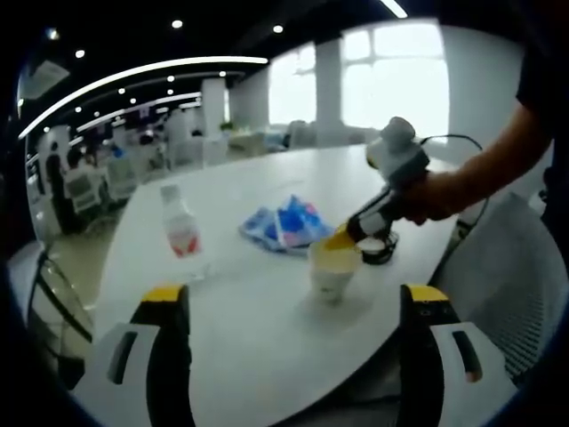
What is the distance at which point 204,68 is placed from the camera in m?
3.648

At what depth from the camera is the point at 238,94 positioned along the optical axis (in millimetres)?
5069

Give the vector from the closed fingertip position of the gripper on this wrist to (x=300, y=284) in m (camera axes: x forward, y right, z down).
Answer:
(0.170, 0.017, 0.073)

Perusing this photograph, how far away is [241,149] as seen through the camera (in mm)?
3369

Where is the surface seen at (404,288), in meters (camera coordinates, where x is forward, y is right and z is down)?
(0.092, 0.069, 0.048)

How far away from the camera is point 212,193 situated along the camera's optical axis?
0.658 meters

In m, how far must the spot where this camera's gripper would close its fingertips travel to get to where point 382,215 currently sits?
0.143

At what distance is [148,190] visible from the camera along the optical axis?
732 mm

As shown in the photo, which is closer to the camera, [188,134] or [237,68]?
[188,134]

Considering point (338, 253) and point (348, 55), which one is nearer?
point (338, 253)

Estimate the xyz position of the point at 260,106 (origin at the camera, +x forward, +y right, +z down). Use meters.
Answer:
(4.490, -0.856, -2.760)

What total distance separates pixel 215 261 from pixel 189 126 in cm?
257.9

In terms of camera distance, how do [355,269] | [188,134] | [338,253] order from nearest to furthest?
[355,269]
[338,253]
[188,134]

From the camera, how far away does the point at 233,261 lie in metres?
0.344

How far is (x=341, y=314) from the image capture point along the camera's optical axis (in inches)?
9.28

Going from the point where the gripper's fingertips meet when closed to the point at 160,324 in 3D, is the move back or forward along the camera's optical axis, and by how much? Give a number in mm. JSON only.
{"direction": "back", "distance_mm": 65}

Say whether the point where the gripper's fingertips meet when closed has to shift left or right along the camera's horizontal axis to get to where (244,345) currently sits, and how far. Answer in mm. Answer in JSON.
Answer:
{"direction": "left", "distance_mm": 58}

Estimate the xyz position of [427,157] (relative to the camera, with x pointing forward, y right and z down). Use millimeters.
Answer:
(179, 163, -62)

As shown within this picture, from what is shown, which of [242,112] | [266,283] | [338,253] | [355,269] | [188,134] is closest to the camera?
[355,269]

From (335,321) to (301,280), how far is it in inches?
3.75

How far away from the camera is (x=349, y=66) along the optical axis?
7.540 feet

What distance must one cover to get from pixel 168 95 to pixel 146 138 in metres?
3.465

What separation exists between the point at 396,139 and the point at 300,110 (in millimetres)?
3933

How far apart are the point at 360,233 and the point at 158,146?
281.1cm

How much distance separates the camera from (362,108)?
8.080ft

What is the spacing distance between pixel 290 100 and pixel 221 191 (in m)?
3.826

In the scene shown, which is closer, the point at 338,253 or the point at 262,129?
the point at 338,253
